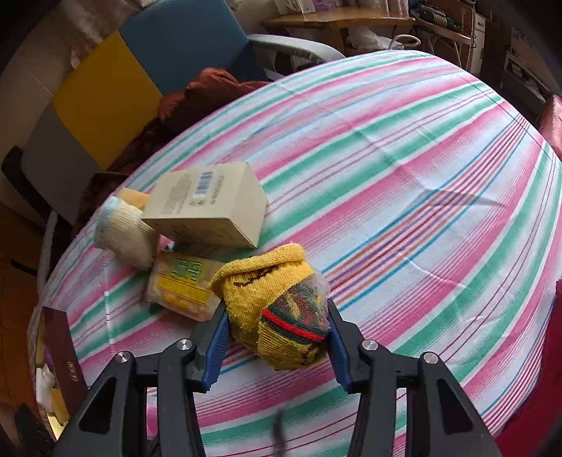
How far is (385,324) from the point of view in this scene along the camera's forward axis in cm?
12.7

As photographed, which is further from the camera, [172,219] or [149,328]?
[149,328]

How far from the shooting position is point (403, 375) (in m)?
0.060

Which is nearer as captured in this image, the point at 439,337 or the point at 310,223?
the point at 439,337

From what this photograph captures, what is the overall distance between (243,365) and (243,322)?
6.9cm

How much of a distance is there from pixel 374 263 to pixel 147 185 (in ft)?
0.994

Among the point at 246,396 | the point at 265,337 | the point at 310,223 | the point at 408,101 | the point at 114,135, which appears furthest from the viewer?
the point at 114,135

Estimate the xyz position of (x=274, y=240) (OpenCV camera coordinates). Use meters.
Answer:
(-0.001, -0.004, 0.176)

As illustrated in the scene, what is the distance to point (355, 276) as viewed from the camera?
146 mm

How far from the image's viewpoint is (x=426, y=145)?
0.167m

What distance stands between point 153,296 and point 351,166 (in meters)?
0.217

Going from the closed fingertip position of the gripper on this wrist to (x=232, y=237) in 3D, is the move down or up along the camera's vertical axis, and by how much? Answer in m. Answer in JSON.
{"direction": "up", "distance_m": 0.043}

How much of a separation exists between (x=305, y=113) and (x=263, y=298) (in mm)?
231

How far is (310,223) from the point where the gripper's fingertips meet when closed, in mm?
74

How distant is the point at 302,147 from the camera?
207 millimetres

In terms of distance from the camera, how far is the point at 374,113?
0.201 metres

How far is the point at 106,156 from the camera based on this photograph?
605 mm

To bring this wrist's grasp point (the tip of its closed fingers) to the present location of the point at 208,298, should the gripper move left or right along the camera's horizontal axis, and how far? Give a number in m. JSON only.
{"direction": "left", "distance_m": 0.052}

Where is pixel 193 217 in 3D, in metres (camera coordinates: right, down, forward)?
(-0.060, -0.020, 0.146)

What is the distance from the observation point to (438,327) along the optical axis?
0.368ft

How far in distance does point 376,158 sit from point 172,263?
0.211 meters

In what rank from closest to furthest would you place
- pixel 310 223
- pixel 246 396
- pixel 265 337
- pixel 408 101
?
1. pixel 265 337
2. pixel 246 396
3. pixel 310 223
4. pixel 408 101

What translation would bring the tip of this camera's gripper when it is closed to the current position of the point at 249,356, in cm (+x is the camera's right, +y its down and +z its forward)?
(-2.1, 4.5, 1.4)

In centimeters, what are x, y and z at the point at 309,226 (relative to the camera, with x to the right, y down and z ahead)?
(2.7, -1.5, 17.2)

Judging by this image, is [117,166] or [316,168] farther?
[117,166]

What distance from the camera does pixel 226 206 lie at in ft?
0.460

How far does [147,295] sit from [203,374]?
0.485ft
